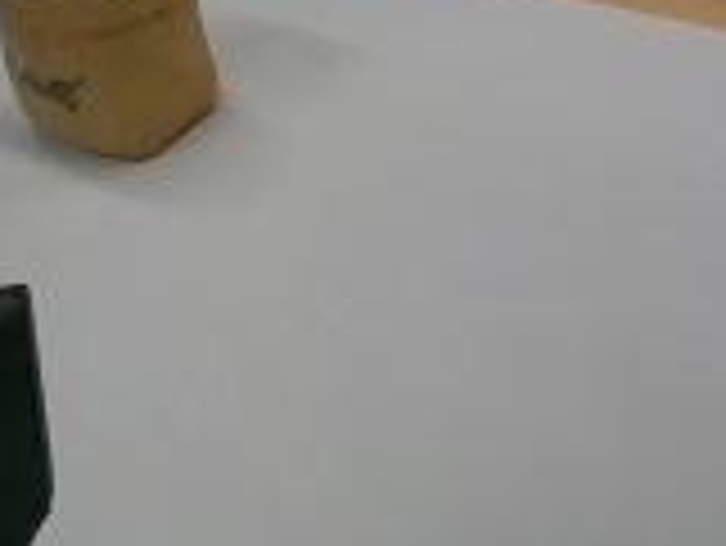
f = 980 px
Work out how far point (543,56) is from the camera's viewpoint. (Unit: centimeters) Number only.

41.9

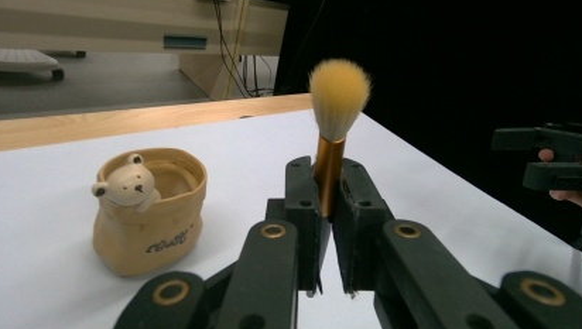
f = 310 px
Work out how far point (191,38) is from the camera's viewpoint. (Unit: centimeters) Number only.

148.5

